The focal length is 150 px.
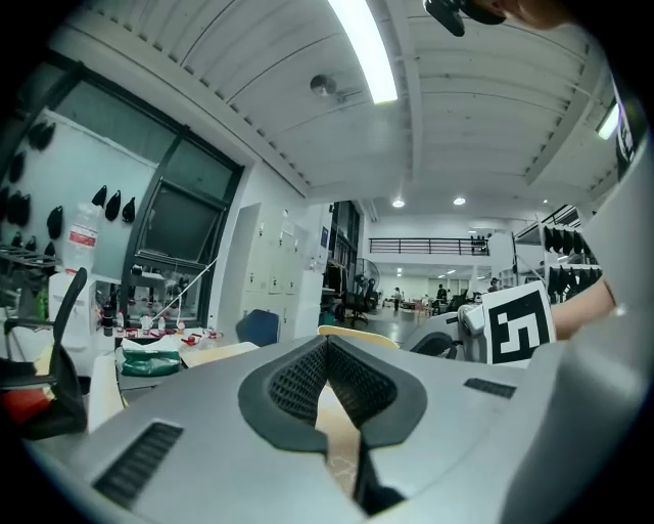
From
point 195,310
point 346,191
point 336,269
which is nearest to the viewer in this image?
point 195,310

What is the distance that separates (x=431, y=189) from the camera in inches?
99.08

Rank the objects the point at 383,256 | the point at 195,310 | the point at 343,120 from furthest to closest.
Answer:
1. the point at 383,256
2. the point at 195,310
3. the point at 343,120

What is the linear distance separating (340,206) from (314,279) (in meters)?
2.952

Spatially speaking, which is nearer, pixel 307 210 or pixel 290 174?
pixel 290 174

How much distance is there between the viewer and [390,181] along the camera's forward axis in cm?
242.5

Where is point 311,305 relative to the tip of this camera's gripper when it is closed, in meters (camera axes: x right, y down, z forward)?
(-0.304, 0.716, 2.417)

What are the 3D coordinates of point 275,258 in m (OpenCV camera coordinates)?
(-0.644, -0.015, 1.809)

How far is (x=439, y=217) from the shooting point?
4535 millimetres

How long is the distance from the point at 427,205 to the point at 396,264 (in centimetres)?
213.9

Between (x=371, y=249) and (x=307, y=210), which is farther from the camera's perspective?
(x=371, y=249)

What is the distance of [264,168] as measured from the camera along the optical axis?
2.132m

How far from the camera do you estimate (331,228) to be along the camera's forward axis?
4.429m

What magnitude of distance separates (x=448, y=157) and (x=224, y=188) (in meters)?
3.458

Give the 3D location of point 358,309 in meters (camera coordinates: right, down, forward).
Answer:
(0.770, 1.311, 3.916)

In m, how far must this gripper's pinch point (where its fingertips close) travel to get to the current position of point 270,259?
1.764

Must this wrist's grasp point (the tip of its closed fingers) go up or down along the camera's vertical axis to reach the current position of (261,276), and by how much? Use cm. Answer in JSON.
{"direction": "down", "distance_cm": 13.6}

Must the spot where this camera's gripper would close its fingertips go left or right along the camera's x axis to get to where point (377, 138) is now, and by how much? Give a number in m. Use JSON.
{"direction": "right", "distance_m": 0.659}

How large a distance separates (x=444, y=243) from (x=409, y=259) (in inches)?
52.54

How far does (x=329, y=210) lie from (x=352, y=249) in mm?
1503

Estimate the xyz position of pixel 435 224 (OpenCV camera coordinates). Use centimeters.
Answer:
(360.4, -118.1, 455.3)

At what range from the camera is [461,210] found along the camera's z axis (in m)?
4.014

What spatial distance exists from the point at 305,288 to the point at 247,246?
3.722 ft

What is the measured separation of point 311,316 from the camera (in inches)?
99.86

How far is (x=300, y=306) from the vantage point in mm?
2290

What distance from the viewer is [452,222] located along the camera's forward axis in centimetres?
435.6
